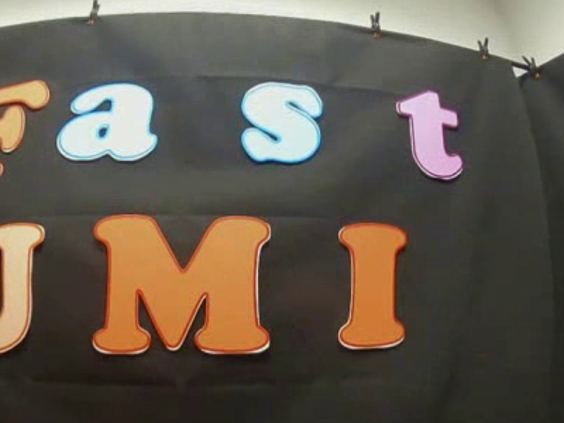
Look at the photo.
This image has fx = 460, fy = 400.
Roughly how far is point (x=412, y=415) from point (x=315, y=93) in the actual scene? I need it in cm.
About 91.7 centimeters.
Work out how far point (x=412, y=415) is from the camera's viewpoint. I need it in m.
About 0.907 meters.
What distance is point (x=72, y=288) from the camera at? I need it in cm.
About 84.9 centimeters.
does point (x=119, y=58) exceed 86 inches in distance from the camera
No.
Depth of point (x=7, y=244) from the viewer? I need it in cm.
About 84.8 centimeters.
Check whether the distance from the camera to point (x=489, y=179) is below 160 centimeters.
Yes.
